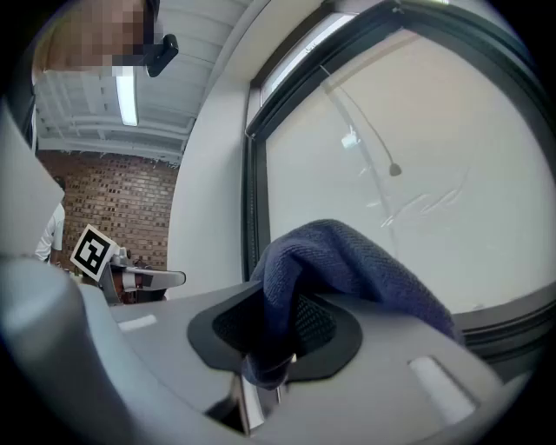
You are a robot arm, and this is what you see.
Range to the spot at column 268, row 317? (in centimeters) 8.4 centimeters
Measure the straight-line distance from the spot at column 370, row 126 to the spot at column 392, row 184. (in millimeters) 155 millimeters
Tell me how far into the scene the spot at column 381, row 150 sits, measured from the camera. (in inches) 8.5 inches
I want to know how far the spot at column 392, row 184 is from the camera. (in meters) 0.202 meters
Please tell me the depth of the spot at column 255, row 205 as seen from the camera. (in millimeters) 514 millimeters
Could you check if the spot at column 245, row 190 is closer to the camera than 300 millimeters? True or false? false
